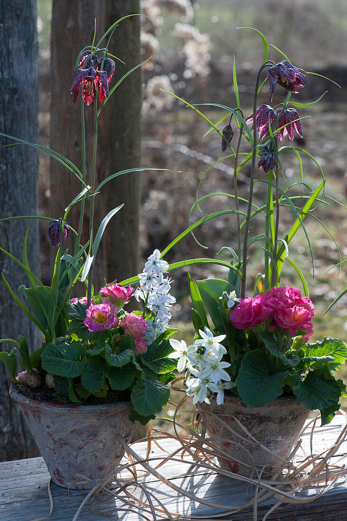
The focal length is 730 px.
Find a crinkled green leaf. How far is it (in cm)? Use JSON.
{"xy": [259, 380], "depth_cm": 88.8}
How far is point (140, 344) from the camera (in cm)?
89.2
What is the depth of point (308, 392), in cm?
89.3
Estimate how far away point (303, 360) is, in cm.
92.6
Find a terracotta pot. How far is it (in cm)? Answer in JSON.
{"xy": [77, 436], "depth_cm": 88.9}
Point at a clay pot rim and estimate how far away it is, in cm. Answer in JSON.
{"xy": [67, 407], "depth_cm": 87.3}
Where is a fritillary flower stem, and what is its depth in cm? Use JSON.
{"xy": [251, 186], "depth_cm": 91.1}
